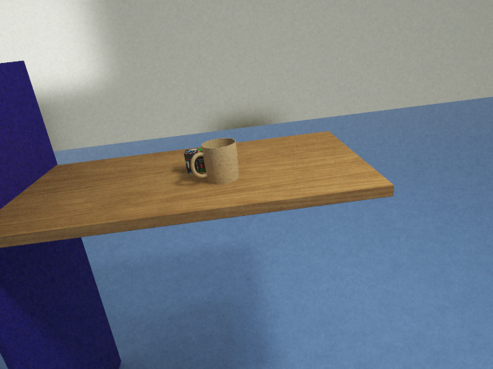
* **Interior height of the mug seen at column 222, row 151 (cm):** 9.4
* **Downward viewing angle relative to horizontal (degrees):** 22
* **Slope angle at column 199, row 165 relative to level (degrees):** 90
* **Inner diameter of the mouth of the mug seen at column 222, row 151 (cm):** 8.6
